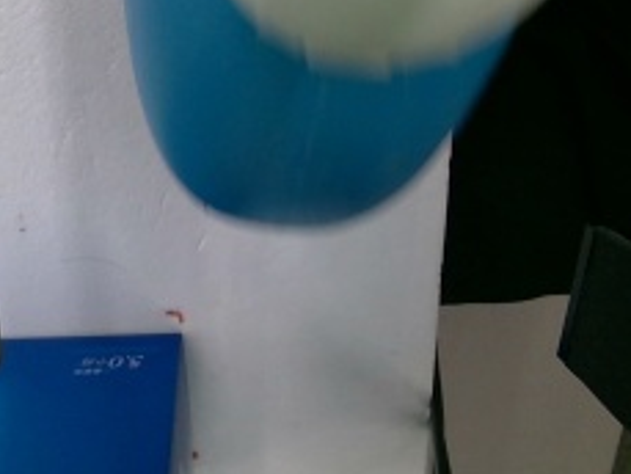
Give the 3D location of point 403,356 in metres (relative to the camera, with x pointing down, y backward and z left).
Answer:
(0.069, -0.357, -0.049)

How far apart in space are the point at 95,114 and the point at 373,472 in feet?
0.893

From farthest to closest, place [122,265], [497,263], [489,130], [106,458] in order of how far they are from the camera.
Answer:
[497,263]
[489,130]
[122,265]
[106,458]

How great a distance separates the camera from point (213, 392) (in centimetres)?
34.4

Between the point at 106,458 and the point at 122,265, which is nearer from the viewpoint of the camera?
the point at 106,458

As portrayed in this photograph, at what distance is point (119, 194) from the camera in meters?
0.295

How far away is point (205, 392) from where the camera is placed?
13.51 inches

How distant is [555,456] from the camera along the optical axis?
52.83 inches

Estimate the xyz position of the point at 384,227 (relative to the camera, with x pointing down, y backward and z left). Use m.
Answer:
(-0.005, -0.326, -0.035)

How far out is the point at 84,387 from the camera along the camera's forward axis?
10.70 inches

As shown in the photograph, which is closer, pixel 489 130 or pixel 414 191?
pixel 414 191

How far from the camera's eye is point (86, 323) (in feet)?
1.034

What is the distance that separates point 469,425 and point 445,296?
89.1 centimetres

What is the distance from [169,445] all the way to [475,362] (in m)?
1.032

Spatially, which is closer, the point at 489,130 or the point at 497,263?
the point at 489,130

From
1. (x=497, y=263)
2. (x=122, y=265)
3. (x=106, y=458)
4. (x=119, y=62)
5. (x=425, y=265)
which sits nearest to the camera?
(x=106, y=458)

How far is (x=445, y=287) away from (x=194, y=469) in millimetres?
222

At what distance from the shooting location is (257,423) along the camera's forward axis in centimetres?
35.7

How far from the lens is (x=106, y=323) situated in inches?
12.49

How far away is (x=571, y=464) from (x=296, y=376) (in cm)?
121.7

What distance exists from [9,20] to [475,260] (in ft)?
1.091

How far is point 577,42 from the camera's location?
0.414 meters

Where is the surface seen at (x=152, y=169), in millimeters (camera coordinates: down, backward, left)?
(-34, -293, 82)
